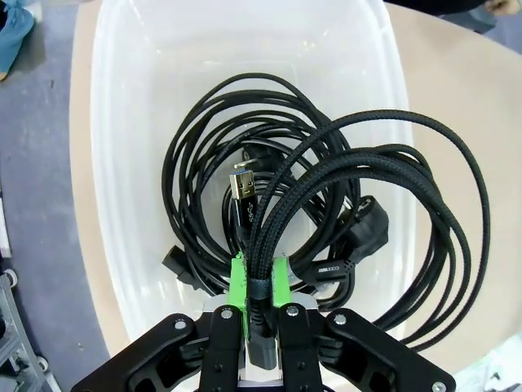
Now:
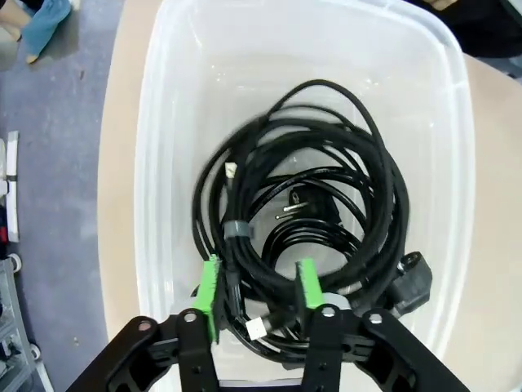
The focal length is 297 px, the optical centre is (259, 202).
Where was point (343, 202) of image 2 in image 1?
[289, 154]
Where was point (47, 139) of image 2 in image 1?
[26, 151]
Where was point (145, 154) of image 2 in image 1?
[98, 128]
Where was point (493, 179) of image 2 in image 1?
[452, 125]
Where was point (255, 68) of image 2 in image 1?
[198, 47]
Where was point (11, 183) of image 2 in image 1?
out of view
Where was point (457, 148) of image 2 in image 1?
[389, 87]
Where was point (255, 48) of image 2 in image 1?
[195, 29]
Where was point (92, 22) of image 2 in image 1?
[55, 31]
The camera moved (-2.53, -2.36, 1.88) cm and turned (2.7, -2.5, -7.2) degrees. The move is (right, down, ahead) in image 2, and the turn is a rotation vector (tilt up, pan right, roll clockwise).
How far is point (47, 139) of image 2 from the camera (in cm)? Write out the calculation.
Match in image 1: (26, 151)
Lens distortion: too large to triangulate
Depth: about 102.5 cm
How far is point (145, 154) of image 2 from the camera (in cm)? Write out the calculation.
Match in image 1: (98, 128)
Lens distortion: too large to triangulate
Depth: about 14.1 cm
